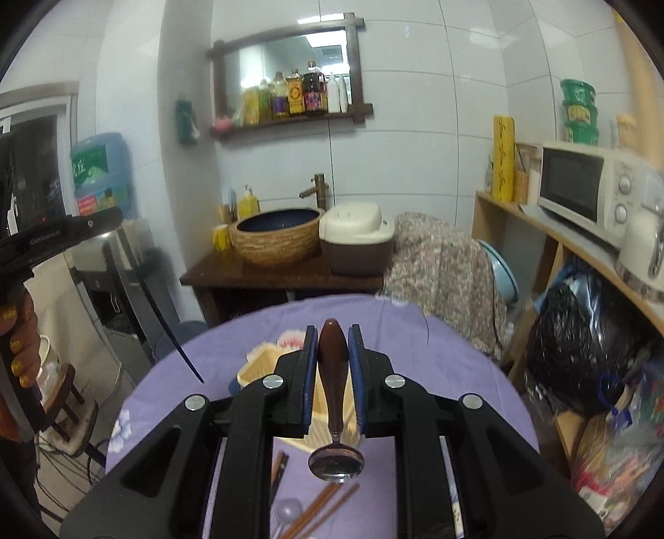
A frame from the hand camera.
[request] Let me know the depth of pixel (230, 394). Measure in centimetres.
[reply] Looks like 41.2 centimetres.
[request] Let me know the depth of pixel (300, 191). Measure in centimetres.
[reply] Looks like 117.1 centimetres.
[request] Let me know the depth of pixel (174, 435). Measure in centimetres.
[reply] Looks like 4.9 centimetres.
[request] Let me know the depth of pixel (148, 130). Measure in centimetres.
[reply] Looks like 69.6 centimetres.
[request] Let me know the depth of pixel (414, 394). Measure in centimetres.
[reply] Looks like 6.8 centimetres.
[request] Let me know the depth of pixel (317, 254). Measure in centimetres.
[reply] Looks like 97.7 centimetres.
